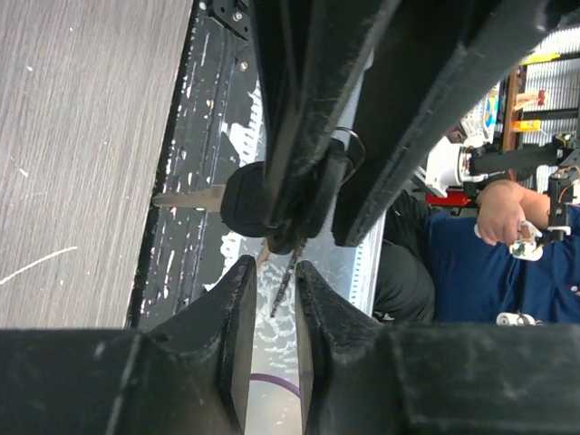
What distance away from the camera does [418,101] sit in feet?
0.314

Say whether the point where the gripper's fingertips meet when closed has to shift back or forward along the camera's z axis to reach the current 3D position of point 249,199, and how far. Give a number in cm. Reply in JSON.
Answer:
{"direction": "back", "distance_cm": 2.9}

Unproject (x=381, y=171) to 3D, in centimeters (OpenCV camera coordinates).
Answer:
(2.4, -1.2, 10.4)

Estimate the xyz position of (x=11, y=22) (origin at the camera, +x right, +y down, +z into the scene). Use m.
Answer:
(-0.202, -0.142, 0.276)

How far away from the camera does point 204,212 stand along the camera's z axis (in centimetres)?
44.0

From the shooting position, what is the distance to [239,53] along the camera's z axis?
464 millimetres

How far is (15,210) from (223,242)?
223 millimetres

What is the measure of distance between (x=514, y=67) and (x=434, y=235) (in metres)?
1.024

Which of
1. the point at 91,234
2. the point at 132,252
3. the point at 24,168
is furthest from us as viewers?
the point at 132,252

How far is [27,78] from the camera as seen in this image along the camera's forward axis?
28.8 cm

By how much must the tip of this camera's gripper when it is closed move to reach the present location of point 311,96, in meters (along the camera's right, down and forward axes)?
(0.012, -0.046, -0.059)

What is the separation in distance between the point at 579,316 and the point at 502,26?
99.3 centimetres

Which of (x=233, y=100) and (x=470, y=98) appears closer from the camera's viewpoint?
(x=470, y=98)

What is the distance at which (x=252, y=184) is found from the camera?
0.121 meters

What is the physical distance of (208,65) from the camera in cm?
43.1

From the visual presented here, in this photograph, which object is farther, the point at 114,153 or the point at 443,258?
the point at 443,258

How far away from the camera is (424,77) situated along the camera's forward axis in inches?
3.76

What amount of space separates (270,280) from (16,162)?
344 mm

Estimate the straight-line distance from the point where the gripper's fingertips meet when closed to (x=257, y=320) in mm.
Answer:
403

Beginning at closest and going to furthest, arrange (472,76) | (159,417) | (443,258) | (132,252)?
1. (159,417)
2. (472,76)
3. (132,252)
4. (443,258)

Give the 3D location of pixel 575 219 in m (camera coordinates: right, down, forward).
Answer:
(0.698, 0.006, 0.971)

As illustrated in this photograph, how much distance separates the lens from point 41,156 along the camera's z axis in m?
0.299

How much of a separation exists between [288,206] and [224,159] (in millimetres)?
363

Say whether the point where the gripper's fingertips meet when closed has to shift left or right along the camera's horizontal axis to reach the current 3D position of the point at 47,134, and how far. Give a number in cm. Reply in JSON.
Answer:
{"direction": "left", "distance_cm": 18.4}

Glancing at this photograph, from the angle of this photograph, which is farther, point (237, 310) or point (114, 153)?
point (114, 153)

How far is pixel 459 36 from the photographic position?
0.085m

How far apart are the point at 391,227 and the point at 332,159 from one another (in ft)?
3.250
